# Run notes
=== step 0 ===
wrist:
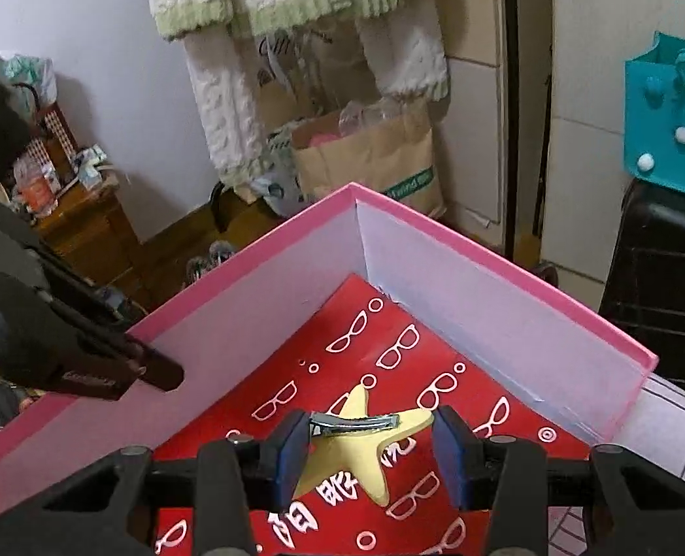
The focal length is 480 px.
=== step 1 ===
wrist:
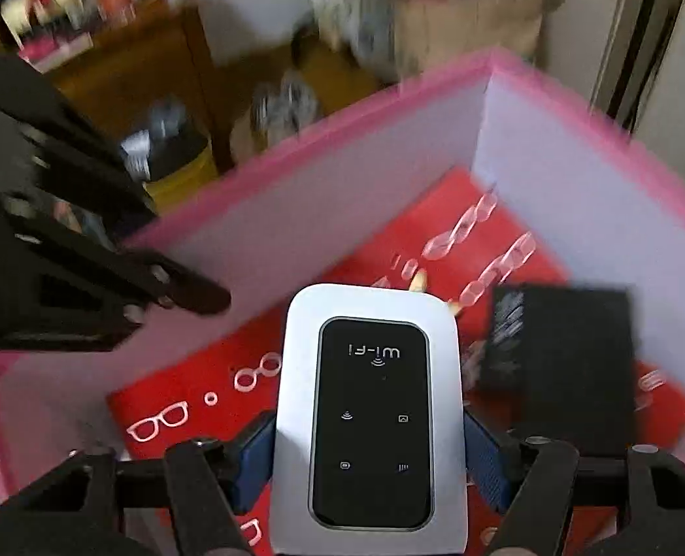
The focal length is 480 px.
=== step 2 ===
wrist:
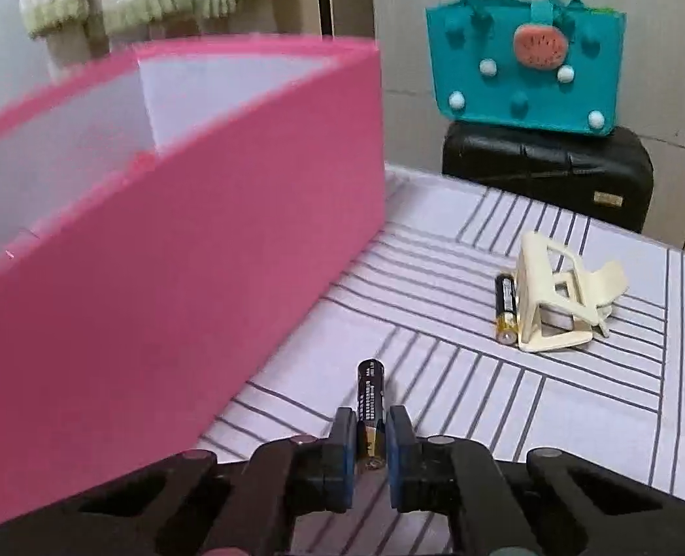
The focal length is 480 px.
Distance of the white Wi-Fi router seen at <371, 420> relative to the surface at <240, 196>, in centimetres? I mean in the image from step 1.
11.5 cm
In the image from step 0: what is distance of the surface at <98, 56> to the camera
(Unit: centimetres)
110.4 cm
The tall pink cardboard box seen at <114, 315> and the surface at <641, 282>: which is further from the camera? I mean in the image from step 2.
the surface at <641, 282>
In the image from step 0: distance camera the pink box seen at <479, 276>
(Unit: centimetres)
24.3 cm
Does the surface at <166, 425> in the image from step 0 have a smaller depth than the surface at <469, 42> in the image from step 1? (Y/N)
Y
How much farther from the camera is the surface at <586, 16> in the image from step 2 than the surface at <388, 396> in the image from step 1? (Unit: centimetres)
43.5 cm
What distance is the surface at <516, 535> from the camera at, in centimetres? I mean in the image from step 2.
5.8 cm
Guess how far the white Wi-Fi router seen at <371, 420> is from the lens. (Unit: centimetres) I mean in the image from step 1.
12.5 cm
